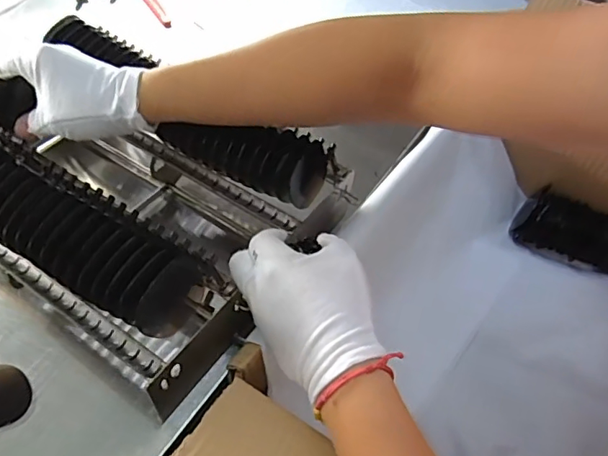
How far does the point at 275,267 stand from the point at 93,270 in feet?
0.392

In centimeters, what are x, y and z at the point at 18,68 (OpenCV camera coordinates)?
(-21.5, -12.0, 39.9)

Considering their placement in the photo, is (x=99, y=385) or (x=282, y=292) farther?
(x=99, y=385)

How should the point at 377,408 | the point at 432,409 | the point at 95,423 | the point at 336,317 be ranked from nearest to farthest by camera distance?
the point at 377,408 < the point at 336,317 < the point at 95,423 < the point at 432,409

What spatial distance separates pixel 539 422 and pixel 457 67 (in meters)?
0.324

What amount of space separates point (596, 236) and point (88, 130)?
514 mm

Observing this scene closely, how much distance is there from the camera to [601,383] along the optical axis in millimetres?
478

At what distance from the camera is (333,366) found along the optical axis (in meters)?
0.295

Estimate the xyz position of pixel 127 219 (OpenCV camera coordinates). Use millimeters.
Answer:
(-127, -6, 377)

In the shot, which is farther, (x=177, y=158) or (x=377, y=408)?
(x=177, y=158)

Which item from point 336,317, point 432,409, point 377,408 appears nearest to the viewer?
point 377,408

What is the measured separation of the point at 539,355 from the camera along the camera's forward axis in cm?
49.2

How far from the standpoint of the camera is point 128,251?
0.336 metres

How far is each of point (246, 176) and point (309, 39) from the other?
118mm

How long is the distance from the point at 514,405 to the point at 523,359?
4.6 cm

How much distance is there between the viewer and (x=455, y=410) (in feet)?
1.491

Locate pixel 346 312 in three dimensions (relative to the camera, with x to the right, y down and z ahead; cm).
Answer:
(2.5, 5.1, 31.3)

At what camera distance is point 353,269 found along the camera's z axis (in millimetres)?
340

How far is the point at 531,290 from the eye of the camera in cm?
53.8

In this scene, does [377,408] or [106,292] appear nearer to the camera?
[377,408]

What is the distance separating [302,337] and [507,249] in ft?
1.133

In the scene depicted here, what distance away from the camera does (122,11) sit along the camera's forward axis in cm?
73.9

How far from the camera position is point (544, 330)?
508 millimetres
